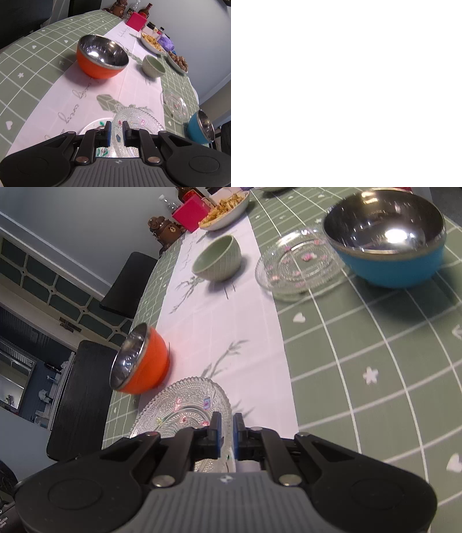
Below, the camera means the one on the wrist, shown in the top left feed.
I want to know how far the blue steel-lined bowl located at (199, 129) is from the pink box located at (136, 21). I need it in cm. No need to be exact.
About 79 cm
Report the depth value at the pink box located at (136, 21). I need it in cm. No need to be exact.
About 75 cm
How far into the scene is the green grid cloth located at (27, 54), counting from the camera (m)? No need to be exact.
About 0.23 m
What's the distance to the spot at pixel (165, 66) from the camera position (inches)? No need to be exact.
About 25 in
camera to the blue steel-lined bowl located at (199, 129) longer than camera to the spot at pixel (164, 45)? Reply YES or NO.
NO
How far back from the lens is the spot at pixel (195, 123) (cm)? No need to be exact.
About 31 cm
